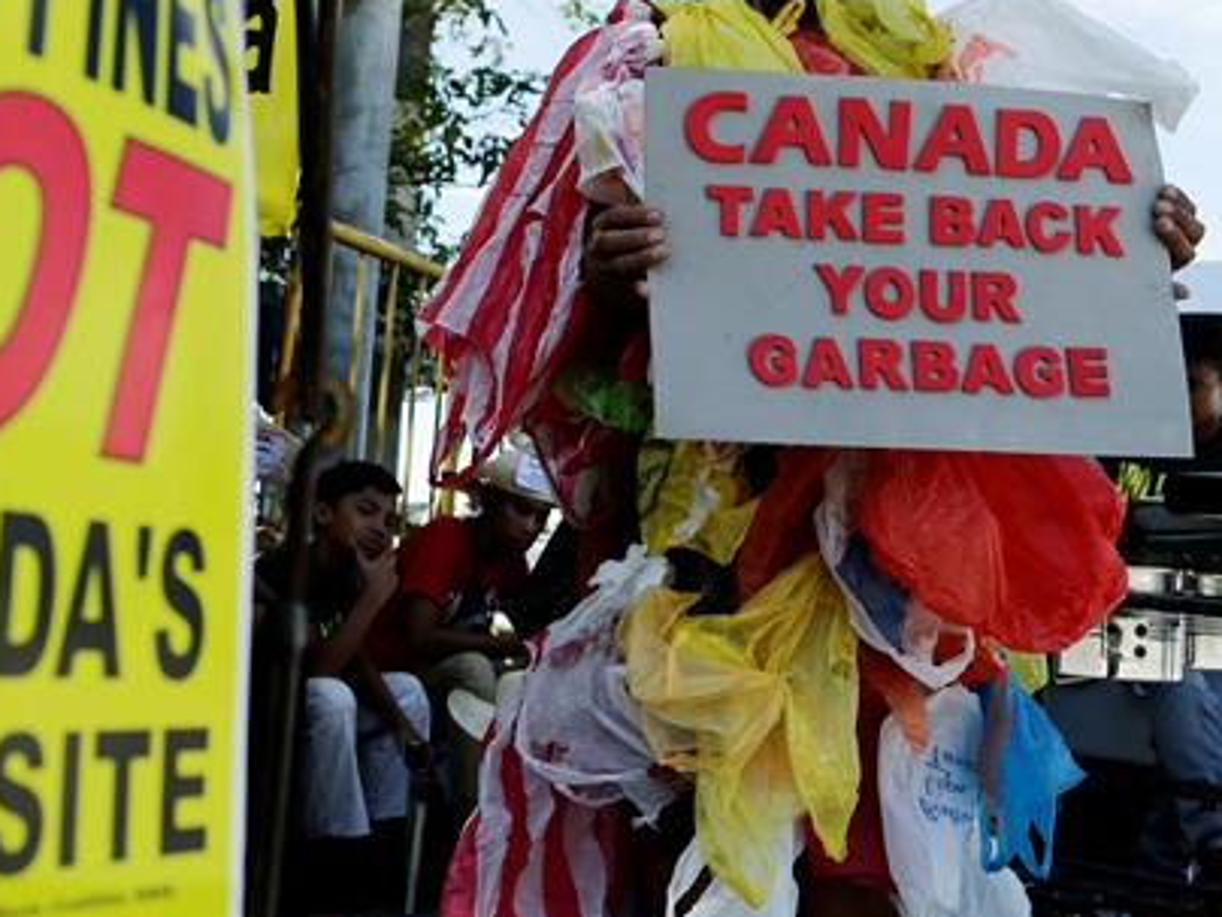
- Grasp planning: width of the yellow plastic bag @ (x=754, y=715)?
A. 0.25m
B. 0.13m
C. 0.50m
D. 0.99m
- A. 0.25m
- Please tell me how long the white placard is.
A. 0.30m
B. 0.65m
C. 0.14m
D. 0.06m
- B. 0.65m
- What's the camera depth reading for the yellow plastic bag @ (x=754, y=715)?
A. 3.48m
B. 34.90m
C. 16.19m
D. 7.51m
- A. 3.48m
